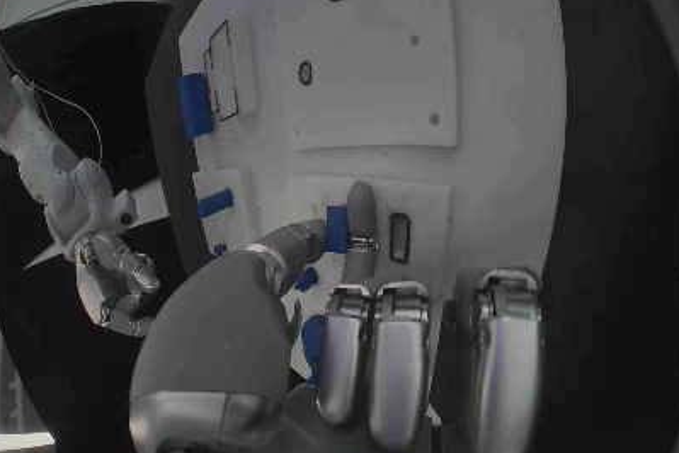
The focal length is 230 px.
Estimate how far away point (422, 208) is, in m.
0.109
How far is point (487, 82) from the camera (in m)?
0.073
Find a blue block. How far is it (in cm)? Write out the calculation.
Pixel: (194, 99)
Opposite edges: (191, 74), (198, 134)
Size in the image = √((198 − 191)² + (134 − 74)²) = 60 px
True size ≈ 5.8 cm
Distance from the camera = focal length × true size / size in the image = 230 × 5.8 / 60 = 22.2 cm
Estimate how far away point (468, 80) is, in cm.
7.9
